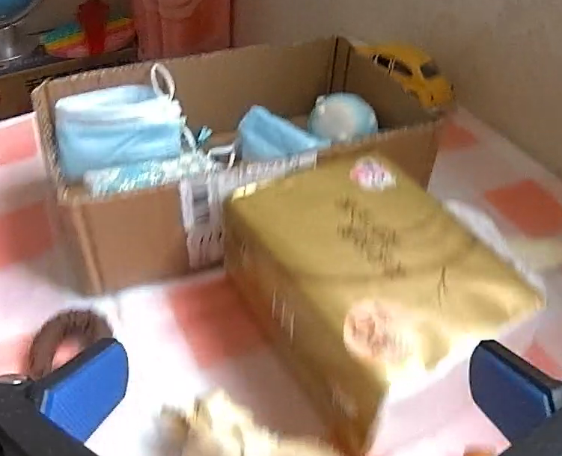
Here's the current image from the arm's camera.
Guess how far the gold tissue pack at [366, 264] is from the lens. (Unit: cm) 23.5cm
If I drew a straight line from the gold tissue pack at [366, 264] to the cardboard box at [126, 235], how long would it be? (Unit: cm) 12.0cm
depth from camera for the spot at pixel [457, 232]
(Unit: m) 0.254m
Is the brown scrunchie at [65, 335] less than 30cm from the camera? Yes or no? Yes
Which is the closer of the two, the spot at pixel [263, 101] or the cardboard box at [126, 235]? The cardboard box at [126, 235]
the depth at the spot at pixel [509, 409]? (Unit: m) 0.111m
